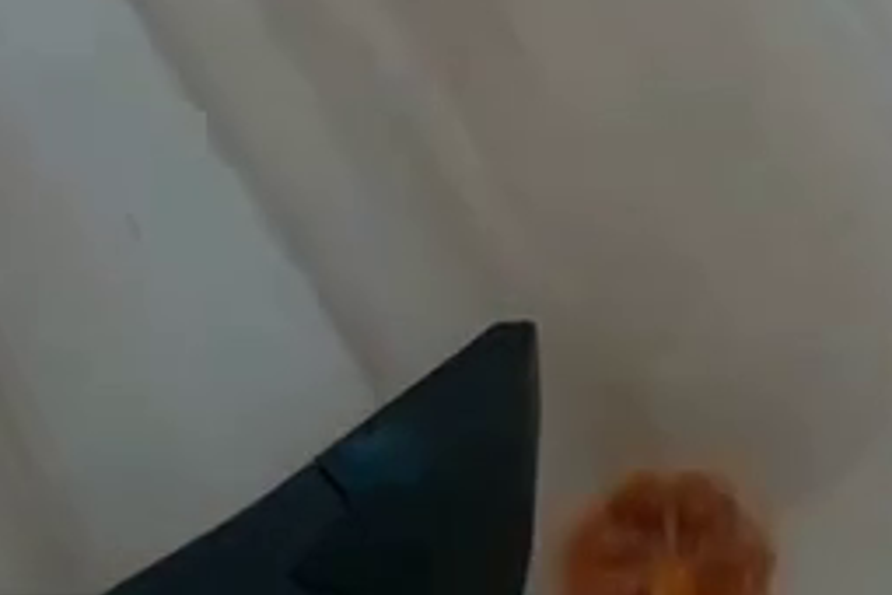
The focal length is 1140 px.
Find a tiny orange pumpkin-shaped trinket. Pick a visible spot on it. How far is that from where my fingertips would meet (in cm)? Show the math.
Where the fingertips would meet: at (717, 372), depth ≈ 10.9 cm
Tiny orange pumpkin-shaped trinket: at (673, 558), depth ≈ 12.6 cm
Ahead = object depth - fingertip depth = 12.6 - 10.9 = 1.7 cm
Right of the fingertips ≈ -0.3 cm
Down from the fingertips ≈ 2.3 cm
Total distance = sqrt(ahead^2 + right^2 + down^2) = sqrt(1.7^2 + (-0.3)^2 + 2.3^2) = 2.9 cm
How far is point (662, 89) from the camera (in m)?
0.14
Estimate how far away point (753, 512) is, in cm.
13.0
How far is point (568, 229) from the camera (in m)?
0.13
